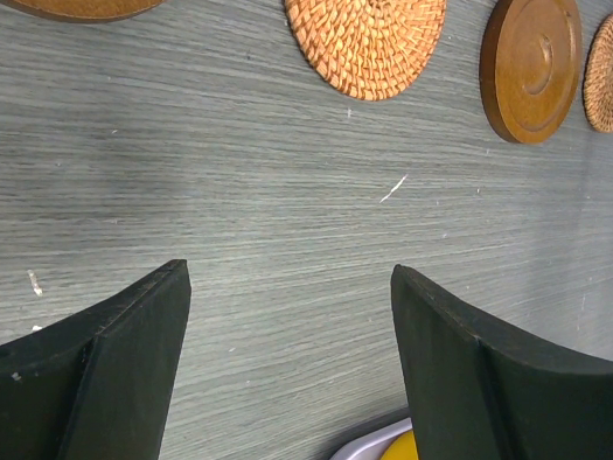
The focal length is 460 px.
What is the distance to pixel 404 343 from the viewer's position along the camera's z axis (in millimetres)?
131

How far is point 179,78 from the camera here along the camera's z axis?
18.0 cm

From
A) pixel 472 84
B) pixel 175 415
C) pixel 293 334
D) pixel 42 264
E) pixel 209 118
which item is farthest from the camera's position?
pixel 472 84

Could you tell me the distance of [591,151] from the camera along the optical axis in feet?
1.321

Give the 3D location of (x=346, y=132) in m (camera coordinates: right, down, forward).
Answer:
(0.020, -0.050, 0.236)

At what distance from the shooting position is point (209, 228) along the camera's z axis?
0.663 ft

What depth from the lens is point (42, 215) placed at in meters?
0.162

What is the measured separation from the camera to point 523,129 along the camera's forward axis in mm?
313

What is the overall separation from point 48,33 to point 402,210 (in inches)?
7.79

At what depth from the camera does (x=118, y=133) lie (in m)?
0.171

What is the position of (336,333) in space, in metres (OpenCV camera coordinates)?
(0.017, 0.059, 0.263)

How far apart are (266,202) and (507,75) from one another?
0.187 m

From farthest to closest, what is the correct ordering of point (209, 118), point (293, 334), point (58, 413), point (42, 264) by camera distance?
point (293, 334) → point (209, 118) → point (42, 264) → point (58, 413)

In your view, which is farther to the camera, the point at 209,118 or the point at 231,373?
the point at 231,373

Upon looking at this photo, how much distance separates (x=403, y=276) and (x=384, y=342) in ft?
0.550

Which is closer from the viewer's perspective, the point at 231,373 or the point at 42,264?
the point at 42,264

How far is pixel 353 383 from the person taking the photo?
281mm

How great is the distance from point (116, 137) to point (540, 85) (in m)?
0.287

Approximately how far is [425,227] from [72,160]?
0.672 ft

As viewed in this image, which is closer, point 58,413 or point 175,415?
point 58,413

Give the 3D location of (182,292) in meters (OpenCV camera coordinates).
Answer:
(-0.038, 0.019, 0.139)

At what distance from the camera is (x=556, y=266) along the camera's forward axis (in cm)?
40.8
